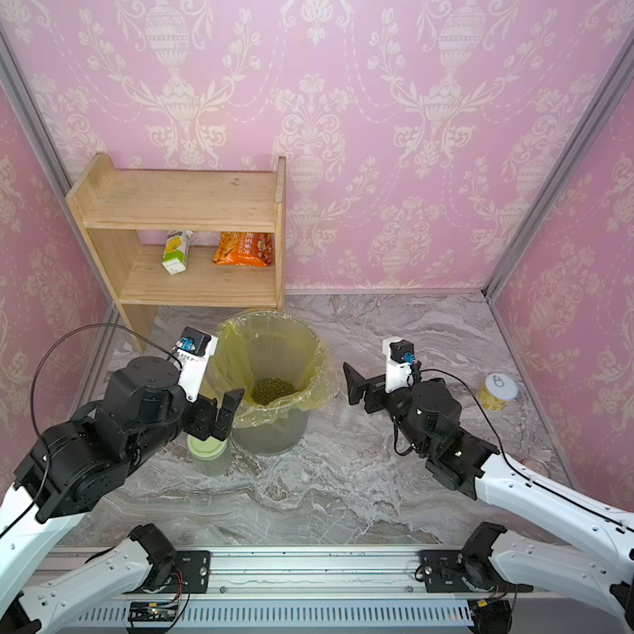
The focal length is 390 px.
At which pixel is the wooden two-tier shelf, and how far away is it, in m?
(132, 274), 0.979 m
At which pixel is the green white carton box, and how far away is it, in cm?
(175, 259), 94.2 cm
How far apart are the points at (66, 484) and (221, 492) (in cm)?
53.0
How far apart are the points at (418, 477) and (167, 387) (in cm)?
67.6
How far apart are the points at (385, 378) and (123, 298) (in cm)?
62.8
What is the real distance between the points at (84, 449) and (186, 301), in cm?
54.7
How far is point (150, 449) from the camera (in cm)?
45.0
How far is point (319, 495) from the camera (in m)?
0.848
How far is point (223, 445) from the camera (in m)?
0.778
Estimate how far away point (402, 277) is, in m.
1.228
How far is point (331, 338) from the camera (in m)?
1.120
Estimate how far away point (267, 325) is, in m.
0.831
